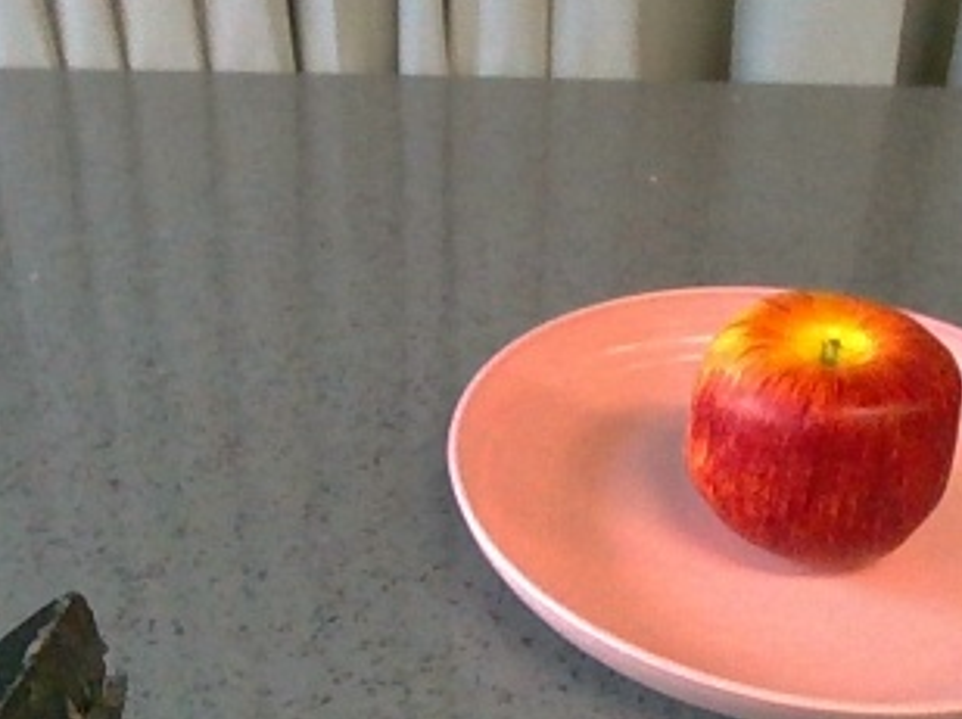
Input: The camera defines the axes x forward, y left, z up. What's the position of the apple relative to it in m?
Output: (0.304, -0.082, -0.011)
